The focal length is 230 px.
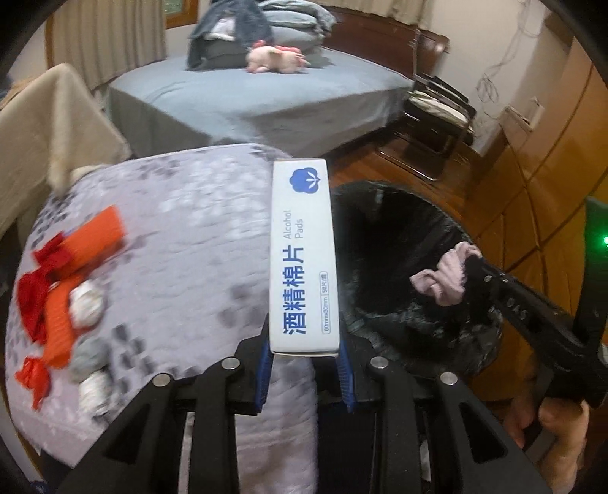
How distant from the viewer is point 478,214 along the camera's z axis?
0.908 metres

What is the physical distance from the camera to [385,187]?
0.381m

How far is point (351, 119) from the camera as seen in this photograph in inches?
40.74

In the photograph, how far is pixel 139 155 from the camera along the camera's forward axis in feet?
3.521

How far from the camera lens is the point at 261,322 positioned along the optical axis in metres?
0.250

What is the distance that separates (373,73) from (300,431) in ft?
6.210

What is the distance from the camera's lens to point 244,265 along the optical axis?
0.284m

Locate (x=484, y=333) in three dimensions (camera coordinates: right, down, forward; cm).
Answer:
(25.8, 10.7, 24.7)

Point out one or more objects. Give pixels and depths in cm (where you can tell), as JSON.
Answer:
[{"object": "orange pack", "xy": [75, 281]}, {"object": "table", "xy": [182, 235], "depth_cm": 29.5}, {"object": "long white box", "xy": [302, 255], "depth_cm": 10.5}]

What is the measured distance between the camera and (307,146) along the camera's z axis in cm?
90.8

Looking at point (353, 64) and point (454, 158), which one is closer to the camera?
point (353, 64)

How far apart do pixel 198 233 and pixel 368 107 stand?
1.244 meters

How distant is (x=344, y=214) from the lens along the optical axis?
0.334 m

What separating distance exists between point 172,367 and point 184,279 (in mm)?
110

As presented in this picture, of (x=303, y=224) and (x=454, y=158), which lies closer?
(x=303, y=224)

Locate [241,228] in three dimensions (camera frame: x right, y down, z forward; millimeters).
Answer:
(-86, -42, 310)

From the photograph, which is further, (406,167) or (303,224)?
(406,167)

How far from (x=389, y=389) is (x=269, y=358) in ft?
0.165
